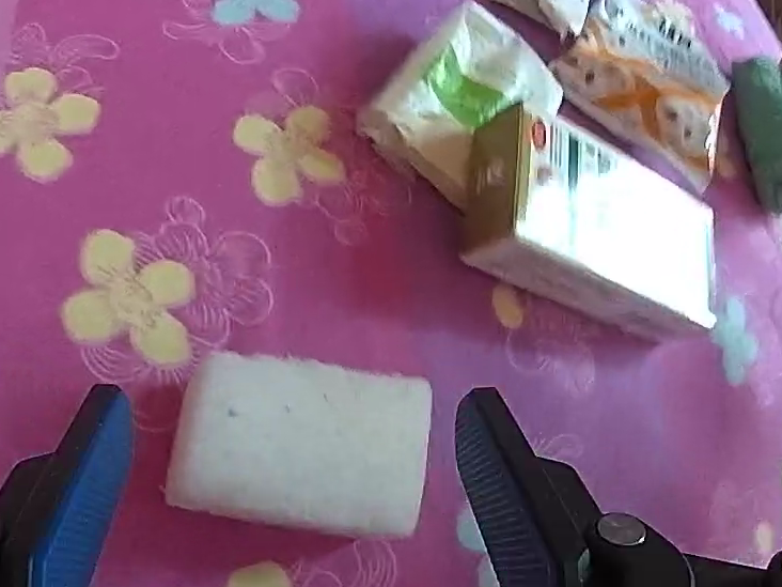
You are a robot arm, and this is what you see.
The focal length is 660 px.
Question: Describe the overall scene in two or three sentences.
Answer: A white, sponge-like block lies between two black and blue gripper fingers on a pink-purple surface patterned with flowers. Behind it are a white and gold box, a white package with a green mark, and an orange and white packet. Part of a dark green item shows at the right edge.

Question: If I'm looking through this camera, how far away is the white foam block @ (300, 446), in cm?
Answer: 14.1 centimetres

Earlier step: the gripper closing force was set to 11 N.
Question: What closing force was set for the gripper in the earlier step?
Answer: The closing force was set to 11 N.

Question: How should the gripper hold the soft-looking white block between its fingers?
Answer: Squeeze gently from both sides.

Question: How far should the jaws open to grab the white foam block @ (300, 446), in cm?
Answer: 3.9 centimetres

